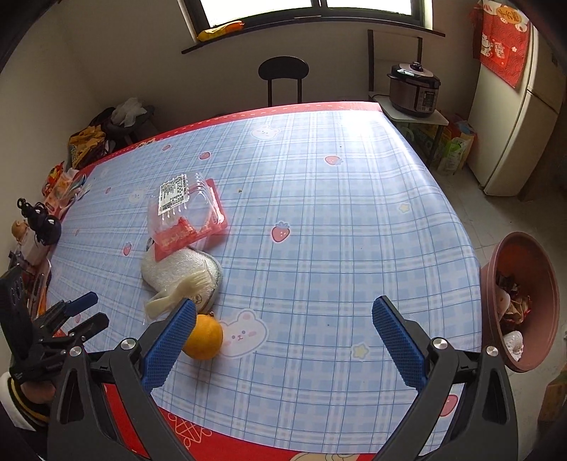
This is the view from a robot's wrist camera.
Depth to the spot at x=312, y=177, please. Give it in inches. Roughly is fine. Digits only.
13
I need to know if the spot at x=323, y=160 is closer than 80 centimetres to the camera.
Yes.
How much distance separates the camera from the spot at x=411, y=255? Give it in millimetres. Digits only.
230
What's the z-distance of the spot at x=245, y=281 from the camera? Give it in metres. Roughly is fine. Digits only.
0.27
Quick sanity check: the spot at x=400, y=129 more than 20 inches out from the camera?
Yes.
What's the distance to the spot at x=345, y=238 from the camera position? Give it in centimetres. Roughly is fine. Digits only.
27
